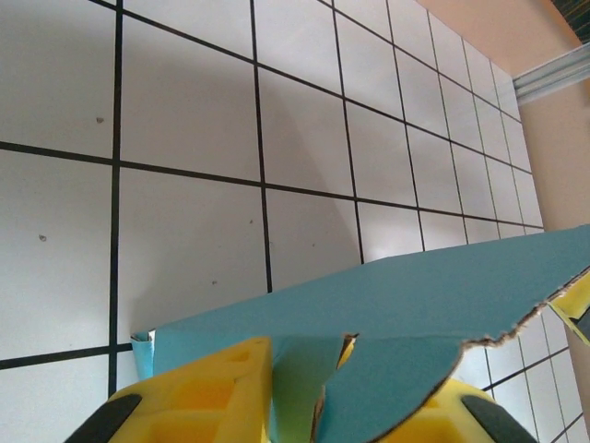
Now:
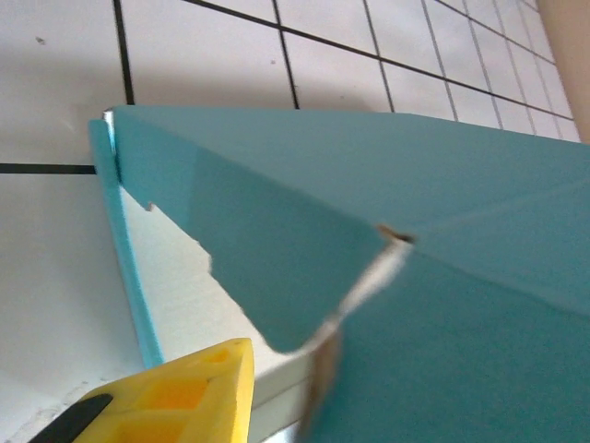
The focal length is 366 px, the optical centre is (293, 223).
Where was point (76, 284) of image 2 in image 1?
out of view
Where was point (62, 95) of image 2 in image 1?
[55, 285]
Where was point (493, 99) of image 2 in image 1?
[464, 219]
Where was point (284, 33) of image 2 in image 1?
[266, 190]
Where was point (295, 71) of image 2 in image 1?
[271, 226]
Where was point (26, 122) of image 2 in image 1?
[20, 316]
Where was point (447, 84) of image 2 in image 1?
[419, 212]
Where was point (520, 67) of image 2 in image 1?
[496, 183]
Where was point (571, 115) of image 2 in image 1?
[541, 224]
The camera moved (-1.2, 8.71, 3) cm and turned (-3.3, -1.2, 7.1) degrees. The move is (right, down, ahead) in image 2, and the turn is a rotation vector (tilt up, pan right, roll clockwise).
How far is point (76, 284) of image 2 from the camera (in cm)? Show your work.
Match in image 1: out of view, so can't triangulate
Depth ≈ 13.8 cm
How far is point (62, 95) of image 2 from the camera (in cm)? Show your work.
Match in image 1: (55, 285)
Lens distortion: small
Corrected for the turn = (55, 285) rotated by (3.3, 1.2, -7.1) degrees = (76, 291)
Parallax in y = 291 - 95 = 196 px
Pixels from centre = 291 - 223 = 68 px
Depth = (focal length × move down - pixels from centre × move ahead) / parallax = (366 × 8.71 - 68 × 3) / 196 = (3187.86 - 204) / 196 = 2983.86 / 196 = 15.2 cm
